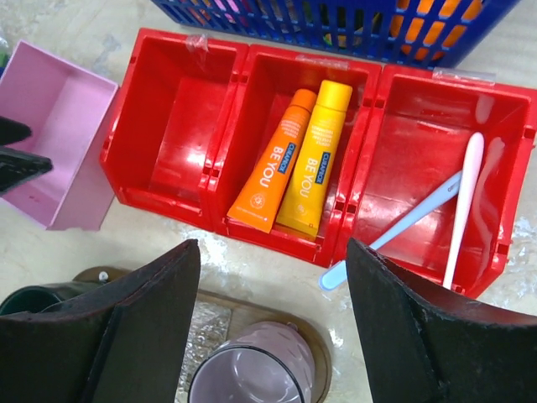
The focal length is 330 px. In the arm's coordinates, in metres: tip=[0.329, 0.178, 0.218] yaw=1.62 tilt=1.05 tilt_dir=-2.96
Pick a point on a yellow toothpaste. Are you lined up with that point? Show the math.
Yellow toothpaste: at (300, 210)
Where the gripper would land if lowered vertically: (313, 253)
Error right in the picture: about -0.014 m
Error up in the picture: about 0.045 m
Picture right, in the arm's axes = (cos(yaw), sin(yaw)) = (cos(1.62), sin(1.62)) = (-0.049, 0.999)
Picture up, in the arm's axes = (-sin(yaw), cos(yaw)) = (-0.999, -0.049)
Move = error right * picture right + error up * picture up = -0.014 * (-0.049, 0.999) + 0.045 * (-0.999, -0.049) = (-0.044, -0.016) m
Goal = tip + move = (0.329, 0.178) + (-0.044, -0.016) = (0.285, 0.162) m
Length of the move = sqrt((-0.044)^2 + (-0.016)^2) = 0.047 m
Lined up (within 0.02 m)? 0.047 >= 0.02, so no
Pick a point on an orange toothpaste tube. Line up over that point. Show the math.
Orange toothpaste tube: at (256, 205)
Where the gripper would land if lowered vertically: (313, 253)
Error right in the picture: about -0.053 m
Error up in the picture: about 0.047 m
Picture right, in the arm's axes = (cos(yaw), sin(yaw)) = (cos(1.62), sin(1.62)) = (-0.049, 0.999)
Picture up, in the arm's axes = (-sin(yaw), cos(yaw)) = (-0.999, -0.049)
Move = error right * picture right + error up * picture up = -0.053 * (-0.049, 0.999) + 0.047 * (-0.999, -0.049) = (-0.044, -0.055) m
Goal = tip + move = (0.329, 0.178) + (-0.044, -0.055) = (0.285, 0.123) m
Length of the move = sqrt((-0.044)^2 + (-0.055)^2) = 0.070 m
Already lined up (within 0.02 m)? 0.070 >= 0.02, so no
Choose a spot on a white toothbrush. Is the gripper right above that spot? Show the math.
White toothbrush: at (476, 144)
Where the gripper would land if lowered vertically: (313, 253)
Error right in the picture: about 0.153 m
Error up in the picture: about 0.101 m
Picture right, in the arm's axes = (cos(yaw), sin(yaw)) = (cos(1.62), sin(1.62)) = (-0.049, 0.999)
Picture up, in the arm's axes = (-sin(yaw), cos(yaw)) = (-0.999, -0.049)
Move = error right * picture right + error up * picture up = 0.153 * (-0.049, 0.999) + 0.101 * (-0.999, -0.049) = (-0.108, 0.148) m
Goal = tip + move = (0.329, 0.178) + (-0.108, 0.148) = (0.221, 0.326) m
Length of the move = sqrt((-0.108)^2 + 0.148^2) = 0.183 m
Lined up (within 0.02 m)? 0.183 >= 0.02, so no
